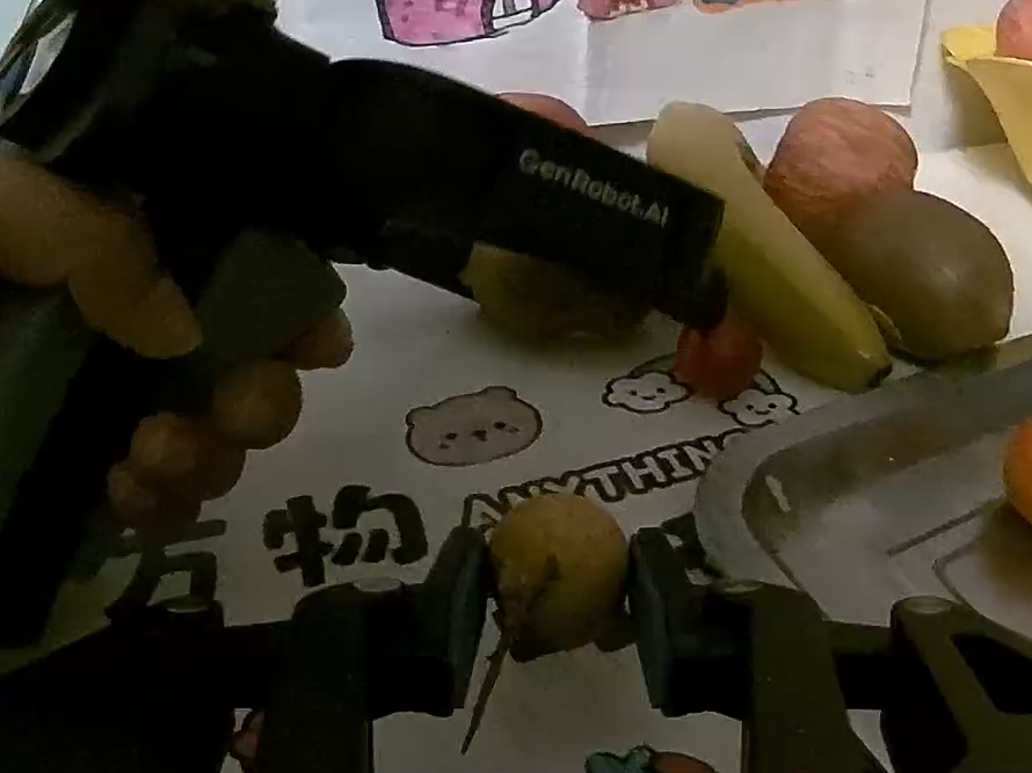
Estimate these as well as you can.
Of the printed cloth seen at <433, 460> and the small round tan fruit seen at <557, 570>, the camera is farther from the printed cloth.
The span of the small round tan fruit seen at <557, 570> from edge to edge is 1.9cm.
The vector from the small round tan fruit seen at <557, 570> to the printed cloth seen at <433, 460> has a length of 12.0cm.
